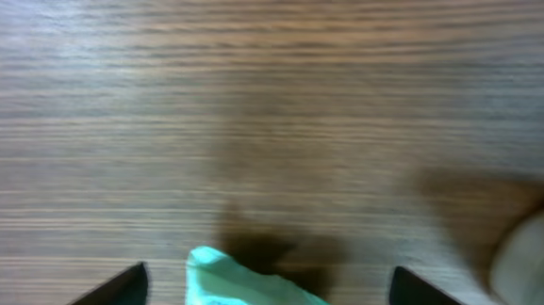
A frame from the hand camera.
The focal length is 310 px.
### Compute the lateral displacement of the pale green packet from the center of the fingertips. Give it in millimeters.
left by 8 mm

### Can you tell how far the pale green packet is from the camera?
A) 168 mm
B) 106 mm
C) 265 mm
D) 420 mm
B

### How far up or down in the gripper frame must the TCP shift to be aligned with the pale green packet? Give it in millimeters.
down by 16 mm

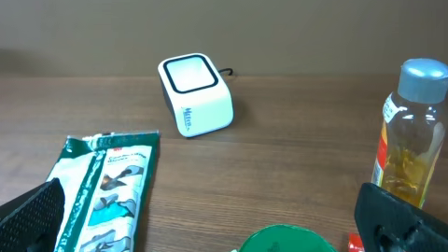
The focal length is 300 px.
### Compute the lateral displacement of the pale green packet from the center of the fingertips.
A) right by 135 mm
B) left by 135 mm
B

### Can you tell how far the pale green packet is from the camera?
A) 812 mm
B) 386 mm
B

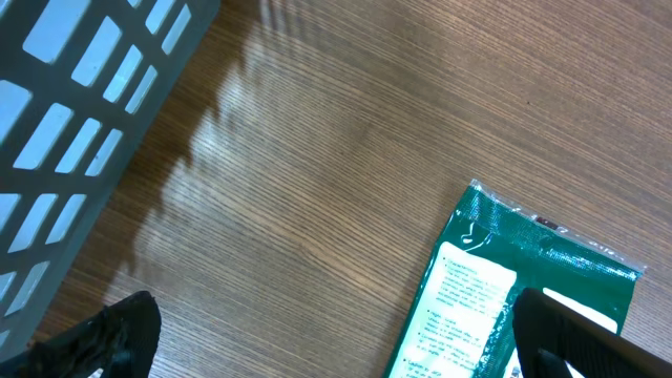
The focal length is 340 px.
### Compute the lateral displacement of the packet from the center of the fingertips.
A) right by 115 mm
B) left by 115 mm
A

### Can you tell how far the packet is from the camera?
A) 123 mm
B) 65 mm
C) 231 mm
C

